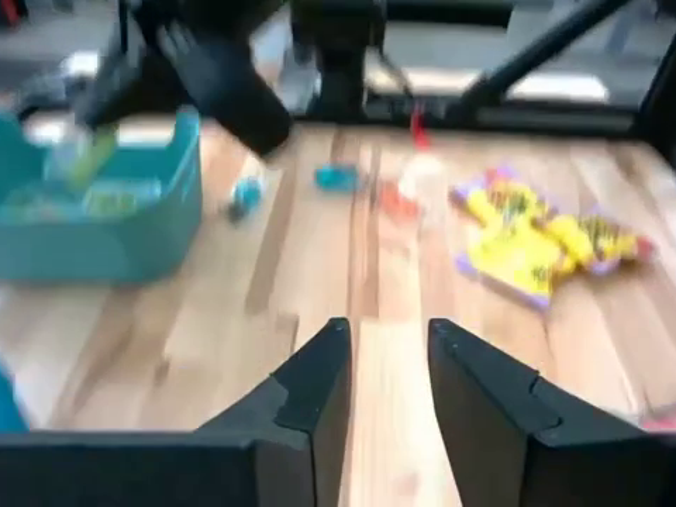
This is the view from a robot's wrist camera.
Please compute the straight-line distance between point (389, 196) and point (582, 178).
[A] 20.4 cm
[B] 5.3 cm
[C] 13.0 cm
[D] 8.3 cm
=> A
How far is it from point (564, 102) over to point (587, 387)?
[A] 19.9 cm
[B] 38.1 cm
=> B
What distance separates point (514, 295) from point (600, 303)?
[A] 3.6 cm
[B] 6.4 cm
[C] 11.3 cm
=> B
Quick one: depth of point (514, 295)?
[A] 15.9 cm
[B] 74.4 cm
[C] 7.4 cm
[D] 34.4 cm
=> D
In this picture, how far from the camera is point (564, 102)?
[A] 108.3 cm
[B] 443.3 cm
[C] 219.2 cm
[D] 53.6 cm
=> D
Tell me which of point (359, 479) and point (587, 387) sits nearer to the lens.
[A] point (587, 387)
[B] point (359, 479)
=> B
